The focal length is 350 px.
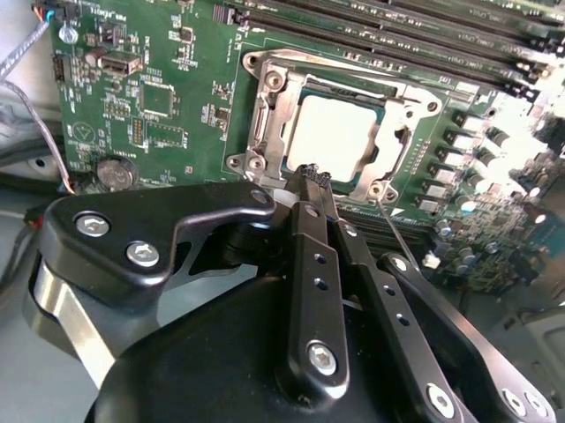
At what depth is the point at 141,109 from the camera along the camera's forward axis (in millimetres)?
184

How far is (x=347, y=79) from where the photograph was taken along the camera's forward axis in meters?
0.171

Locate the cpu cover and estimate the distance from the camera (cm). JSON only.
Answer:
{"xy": [393, 145], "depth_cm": 17.9}

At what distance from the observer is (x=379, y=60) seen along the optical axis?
0.544ft

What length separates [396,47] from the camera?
0.531ft

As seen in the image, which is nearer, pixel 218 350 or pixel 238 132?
pixel 218 350

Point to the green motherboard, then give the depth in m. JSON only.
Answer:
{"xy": [158, 97], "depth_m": 0.181}

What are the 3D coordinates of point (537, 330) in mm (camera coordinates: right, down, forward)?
(146, 69, 197)

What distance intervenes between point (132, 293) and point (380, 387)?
54 millimetres

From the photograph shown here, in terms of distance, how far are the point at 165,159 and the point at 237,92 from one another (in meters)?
0.058

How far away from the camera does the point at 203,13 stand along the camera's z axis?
15.8 centimetres

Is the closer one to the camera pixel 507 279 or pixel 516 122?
pixel 516 122

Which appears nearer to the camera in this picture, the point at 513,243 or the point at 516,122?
the point at 516,122

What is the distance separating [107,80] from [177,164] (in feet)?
0.180

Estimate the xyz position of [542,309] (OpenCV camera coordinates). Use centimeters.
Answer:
(16.0, 6.2, 21.1)

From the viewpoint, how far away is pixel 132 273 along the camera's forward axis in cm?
6.7

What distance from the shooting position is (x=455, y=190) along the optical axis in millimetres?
207

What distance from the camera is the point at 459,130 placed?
7.26 inches

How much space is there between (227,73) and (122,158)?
80mm
